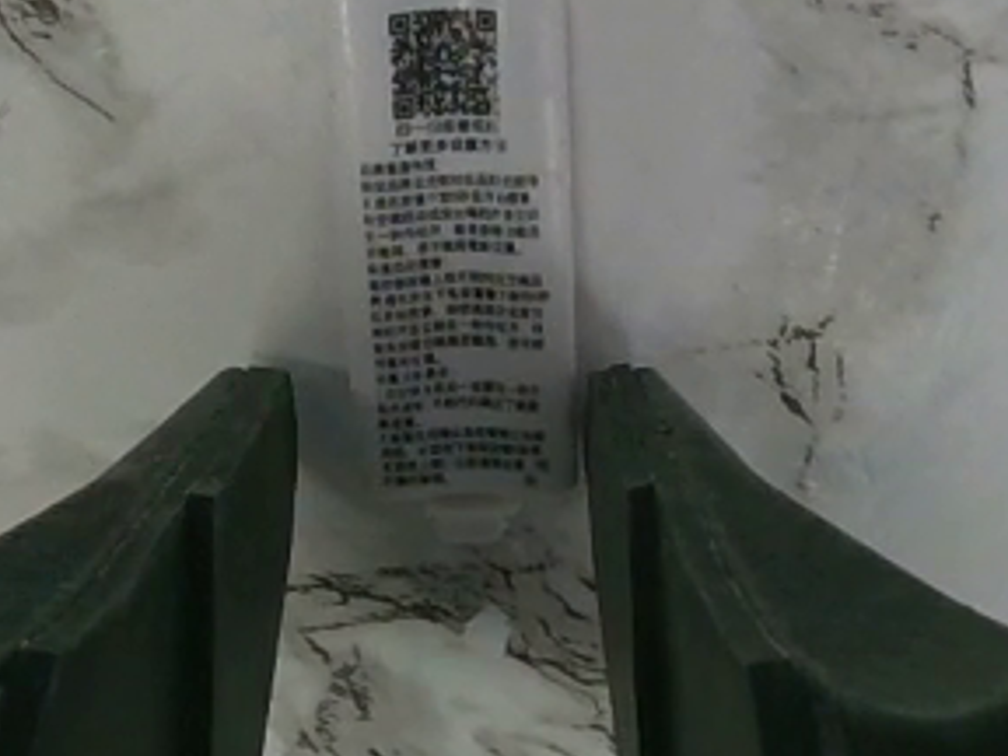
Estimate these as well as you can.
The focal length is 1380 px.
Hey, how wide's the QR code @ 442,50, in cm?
1.0 cm

